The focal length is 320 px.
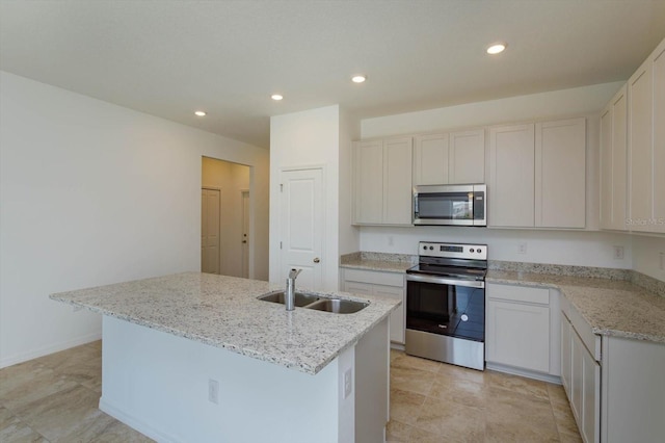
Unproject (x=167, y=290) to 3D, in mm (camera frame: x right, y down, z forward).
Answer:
(-1174, 492, 2279)

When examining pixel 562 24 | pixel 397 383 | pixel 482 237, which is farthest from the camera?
pixel 482 237

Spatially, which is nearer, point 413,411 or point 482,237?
point 413,411

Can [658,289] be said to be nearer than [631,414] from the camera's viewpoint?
No

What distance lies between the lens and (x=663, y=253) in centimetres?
233

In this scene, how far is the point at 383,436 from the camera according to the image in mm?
1994

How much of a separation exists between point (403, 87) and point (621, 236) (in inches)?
95.4

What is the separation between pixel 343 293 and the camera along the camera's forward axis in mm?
2201

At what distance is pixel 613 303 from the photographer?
2.13m

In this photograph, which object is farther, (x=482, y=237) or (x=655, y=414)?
(x=482, y=237)

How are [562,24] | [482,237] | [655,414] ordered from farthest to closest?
1. [482,237]
2. [562,24]
3. [655,414]

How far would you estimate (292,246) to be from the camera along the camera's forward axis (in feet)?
12.9

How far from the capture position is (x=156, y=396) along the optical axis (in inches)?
80.6

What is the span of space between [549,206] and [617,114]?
878 millimetres

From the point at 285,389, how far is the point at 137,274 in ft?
10.5

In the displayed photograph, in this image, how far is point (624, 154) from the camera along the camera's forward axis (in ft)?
7.23

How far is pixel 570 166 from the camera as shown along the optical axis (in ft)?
9.35

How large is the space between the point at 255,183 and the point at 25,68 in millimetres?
3313

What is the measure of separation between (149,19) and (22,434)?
282 centimetres

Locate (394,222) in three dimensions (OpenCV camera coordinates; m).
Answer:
(0.71, 0.01, 3.66)

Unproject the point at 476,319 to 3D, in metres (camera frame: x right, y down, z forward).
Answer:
(1.35, 0.92, 3.00)

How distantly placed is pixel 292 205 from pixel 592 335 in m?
3.01

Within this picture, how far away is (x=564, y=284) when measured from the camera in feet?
8.82
